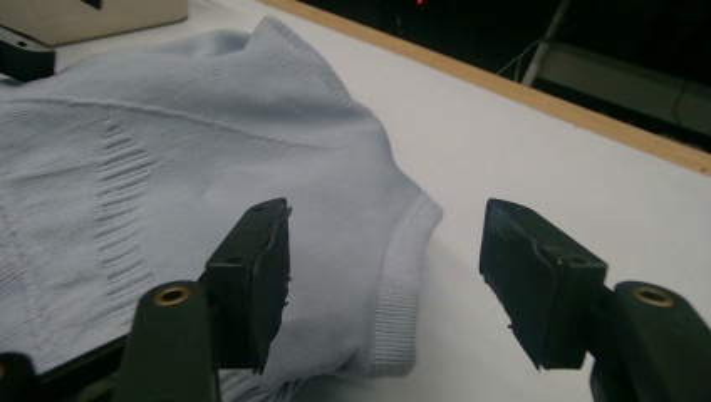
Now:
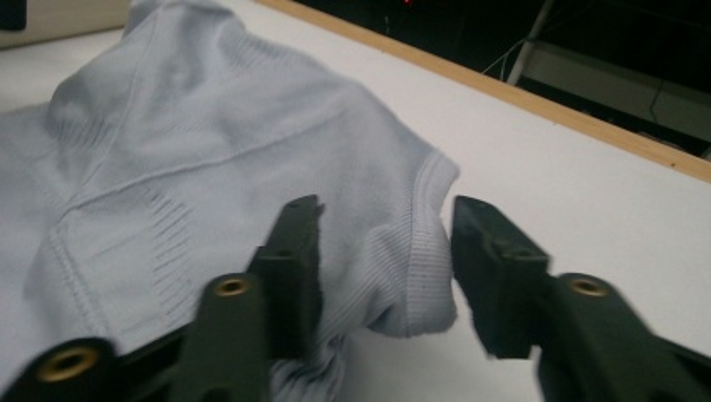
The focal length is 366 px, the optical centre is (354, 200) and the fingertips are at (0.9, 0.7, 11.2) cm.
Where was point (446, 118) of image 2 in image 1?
[461, 121]
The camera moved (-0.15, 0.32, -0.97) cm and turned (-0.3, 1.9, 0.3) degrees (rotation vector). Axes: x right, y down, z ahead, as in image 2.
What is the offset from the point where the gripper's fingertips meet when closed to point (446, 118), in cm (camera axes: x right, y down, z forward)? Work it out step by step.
Same point in image 1: (461, 121)
Lens distortion: small
Corrected for the turn = (461, 121) rotated by (0.3, -1.9, -0.3) degrees = (448, 119)
Parallax in x = 448 - 446 = 2 px, too small to triangulate
Depth by eye ≈ 32.8 cm
Right of the camera ≈ 8.3 cm
Down from the camera ≈ -7.5 cm
From the fingertips = (right, down, depth) - fingertips = (8.3, -7.5, 32.8) - (0.9, 0.7, 11.2) = (7.4, -8.2, 21.6) cm
Between the fingers? no
